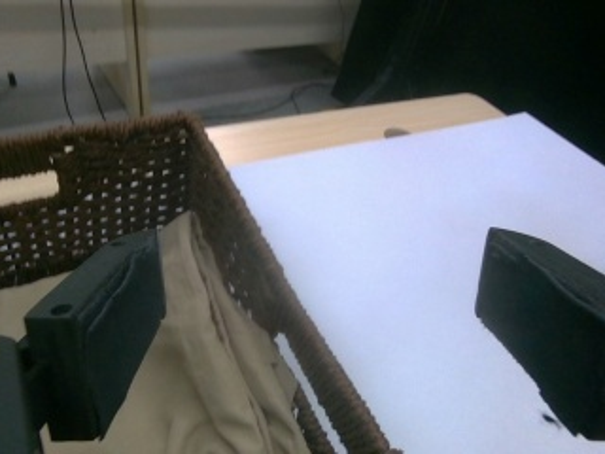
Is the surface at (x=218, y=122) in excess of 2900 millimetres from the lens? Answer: No
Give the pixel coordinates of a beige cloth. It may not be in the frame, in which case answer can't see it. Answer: (x=191, y=377)
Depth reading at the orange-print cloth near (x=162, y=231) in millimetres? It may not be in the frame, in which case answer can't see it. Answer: can't see it
